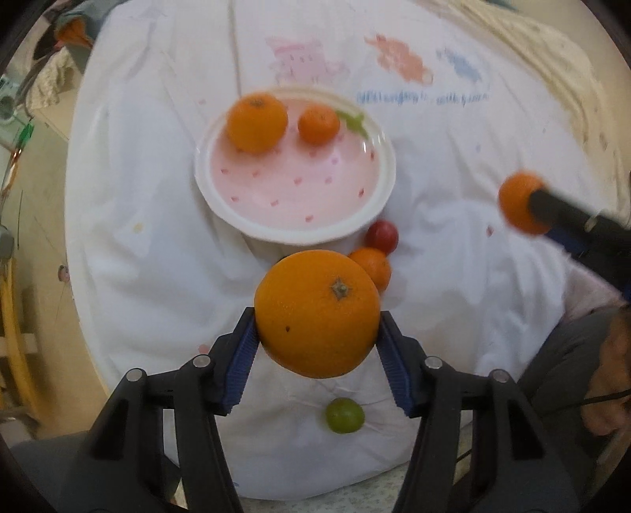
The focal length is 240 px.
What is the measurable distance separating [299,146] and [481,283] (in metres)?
0.253

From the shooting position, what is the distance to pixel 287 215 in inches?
8.96

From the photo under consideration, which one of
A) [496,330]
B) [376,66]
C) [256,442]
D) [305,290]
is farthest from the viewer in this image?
[376,66]

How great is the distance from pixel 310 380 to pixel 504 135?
0.452m

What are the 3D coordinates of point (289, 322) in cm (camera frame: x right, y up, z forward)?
(-1.1, -2.8, 9.4)

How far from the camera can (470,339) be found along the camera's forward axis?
0.206 m

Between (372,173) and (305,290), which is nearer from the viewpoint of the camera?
(305,290)

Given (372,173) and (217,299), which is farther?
(372,173)

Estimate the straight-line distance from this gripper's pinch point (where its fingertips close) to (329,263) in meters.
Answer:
0.039

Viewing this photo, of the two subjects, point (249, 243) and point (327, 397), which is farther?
point (249, 243)

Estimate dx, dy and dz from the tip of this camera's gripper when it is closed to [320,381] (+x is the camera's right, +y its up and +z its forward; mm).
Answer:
(3, -73, 55)

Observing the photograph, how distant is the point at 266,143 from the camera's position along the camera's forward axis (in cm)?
22.3

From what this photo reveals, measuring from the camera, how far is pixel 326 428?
17.3cm

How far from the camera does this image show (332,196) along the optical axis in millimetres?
241

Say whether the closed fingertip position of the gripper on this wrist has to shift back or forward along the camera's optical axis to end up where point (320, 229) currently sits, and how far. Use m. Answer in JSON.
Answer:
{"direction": "forward", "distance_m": 0.080}

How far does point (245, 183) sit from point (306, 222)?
76 millimetres

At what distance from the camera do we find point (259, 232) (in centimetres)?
19.8

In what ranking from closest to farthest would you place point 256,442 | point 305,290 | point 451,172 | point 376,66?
point 305,290
point 256,442
point 451,172
point 376,66

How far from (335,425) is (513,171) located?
0.410 metres

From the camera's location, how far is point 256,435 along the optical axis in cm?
16.3

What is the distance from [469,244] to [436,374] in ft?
0.717

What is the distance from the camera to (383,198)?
219 millimetres

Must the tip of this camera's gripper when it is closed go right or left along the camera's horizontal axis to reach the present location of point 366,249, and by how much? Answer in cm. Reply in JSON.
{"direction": "right", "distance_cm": 4.3}

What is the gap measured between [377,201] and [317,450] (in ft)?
0.785

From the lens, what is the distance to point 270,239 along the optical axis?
19.5 cm

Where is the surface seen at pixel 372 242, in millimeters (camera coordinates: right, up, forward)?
(51, 10, 219)

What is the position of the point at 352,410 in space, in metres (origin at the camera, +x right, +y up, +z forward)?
(0.029, -0.125, 0.164)
